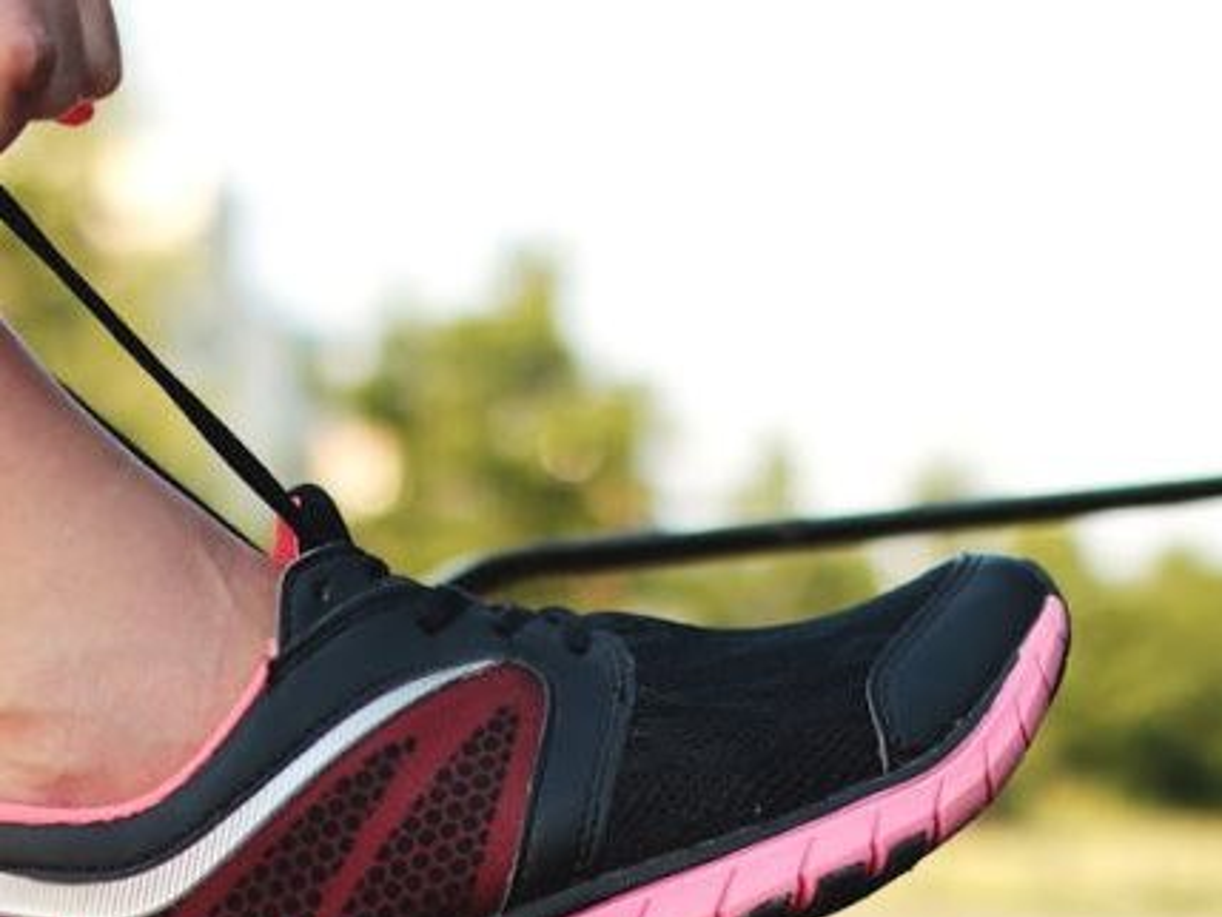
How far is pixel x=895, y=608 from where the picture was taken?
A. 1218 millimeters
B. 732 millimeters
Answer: B
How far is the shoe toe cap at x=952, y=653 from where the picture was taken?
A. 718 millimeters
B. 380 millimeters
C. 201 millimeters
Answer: A
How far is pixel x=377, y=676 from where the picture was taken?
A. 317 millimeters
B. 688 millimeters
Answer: B
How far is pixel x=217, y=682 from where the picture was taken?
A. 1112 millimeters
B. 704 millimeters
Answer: B
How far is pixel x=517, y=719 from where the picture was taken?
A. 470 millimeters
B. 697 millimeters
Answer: B
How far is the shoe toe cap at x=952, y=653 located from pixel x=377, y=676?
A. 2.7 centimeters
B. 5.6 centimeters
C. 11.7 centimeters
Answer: C
